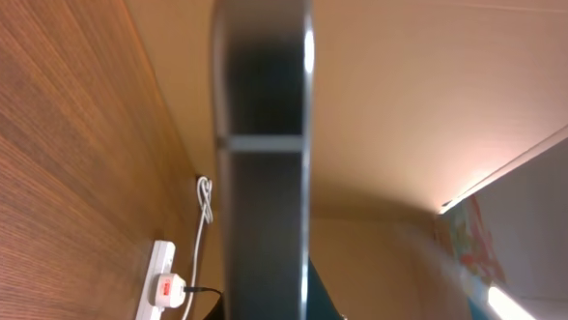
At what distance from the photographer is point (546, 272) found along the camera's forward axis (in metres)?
2.281

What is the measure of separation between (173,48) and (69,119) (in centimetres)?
19.7

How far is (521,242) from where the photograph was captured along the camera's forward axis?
2539 mm

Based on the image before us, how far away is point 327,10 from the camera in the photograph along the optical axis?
379 millimetres

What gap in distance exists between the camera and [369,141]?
0.637 m

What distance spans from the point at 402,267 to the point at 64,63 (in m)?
0.988

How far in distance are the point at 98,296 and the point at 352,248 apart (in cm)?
76.0

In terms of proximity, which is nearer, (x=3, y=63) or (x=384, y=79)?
(x=3, y=63)

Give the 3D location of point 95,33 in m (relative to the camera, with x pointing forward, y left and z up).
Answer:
(0.321, 0.198, 0.133)

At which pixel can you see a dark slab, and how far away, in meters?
[264, 175], 0.048 meters

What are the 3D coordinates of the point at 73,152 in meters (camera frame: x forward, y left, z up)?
(0.300, 0.205, 0.008)

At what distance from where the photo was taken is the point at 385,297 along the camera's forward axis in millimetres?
925

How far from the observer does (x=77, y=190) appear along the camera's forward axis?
311 millimetres

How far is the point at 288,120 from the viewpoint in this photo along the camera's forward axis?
0.046 m

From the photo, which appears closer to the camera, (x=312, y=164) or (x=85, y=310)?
(x=85, y=310)

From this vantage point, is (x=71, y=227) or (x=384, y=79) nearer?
(x=71, y=227)

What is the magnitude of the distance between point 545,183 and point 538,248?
0.505 metres

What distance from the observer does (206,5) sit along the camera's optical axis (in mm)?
377
